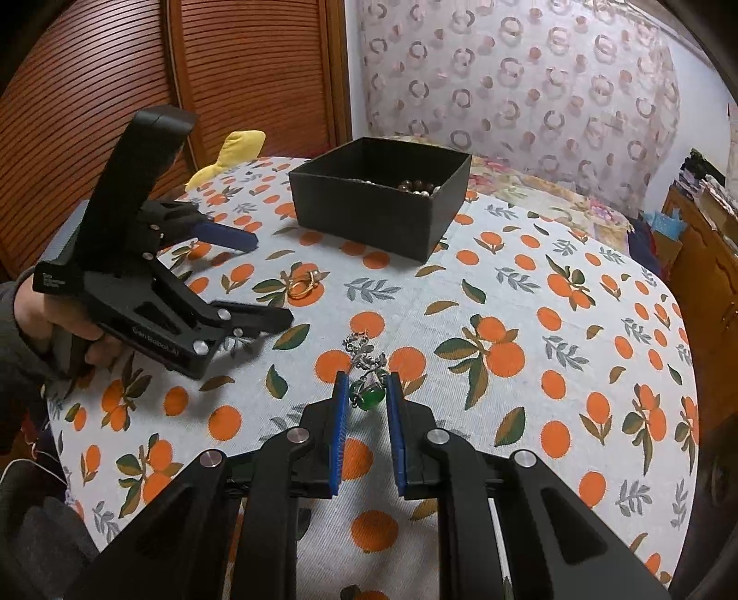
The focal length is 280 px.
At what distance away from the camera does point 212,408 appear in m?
0.141

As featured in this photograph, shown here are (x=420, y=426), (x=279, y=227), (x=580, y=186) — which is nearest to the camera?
(x=420, y=426)

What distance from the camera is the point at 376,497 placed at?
0.363 ft

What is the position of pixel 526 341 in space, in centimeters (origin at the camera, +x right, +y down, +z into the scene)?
(10.2, 1.9, 16.2)

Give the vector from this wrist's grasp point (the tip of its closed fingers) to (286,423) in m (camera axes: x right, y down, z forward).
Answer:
(-0.044, 0.022, 0.008)

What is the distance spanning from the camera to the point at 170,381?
0.497ft

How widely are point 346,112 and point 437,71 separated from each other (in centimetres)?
78.0

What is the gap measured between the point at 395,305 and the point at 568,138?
2.030 m

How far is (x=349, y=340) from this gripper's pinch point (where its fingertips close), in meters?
0.045

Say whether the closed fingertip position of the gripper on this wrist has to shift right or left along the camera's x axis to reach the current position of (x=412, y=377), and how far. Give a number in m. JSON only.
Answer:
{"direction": "right", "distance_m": 0.024}

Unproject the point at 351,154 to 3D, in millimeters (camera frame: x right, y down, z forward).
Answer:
(-18, -172, 278)

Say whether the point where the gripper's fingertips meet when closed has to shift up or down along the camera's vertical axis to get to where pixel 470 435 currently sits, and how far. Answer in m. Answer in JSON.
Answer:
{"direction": "down", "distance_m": 0.026}

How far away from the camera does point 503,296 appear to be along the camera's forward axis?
189mm

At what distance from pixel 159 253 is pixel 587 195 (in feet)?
7.386

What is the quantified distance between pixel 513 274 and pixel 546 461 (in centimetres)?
14.4

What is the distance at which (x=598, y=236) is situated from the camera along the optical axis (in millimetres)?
755

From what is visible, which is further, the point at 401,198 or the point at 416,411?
the point at 401,198

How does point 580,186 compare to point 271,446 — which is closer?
point 271,446

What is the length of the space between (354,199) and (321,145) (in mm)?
1213

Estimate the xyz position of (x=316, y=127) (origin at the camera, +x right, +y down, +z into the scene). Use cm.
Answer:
(-23.5, -83.7, 108.5)

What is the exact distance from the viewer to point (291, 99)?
885 millimetres

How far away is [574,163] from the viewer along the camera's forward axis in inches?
52.79

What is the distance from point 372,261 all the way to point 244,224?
0.155m

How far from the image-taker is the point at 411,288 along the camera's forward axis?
0.649 feet

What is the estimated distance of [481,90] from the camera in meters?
1.365

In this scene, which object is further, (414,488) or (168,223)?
(168,223)

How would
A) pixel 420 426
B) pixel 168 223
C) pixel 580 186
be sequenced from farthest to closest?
pixel 580 186, pixel 168 223, pixel 420 426
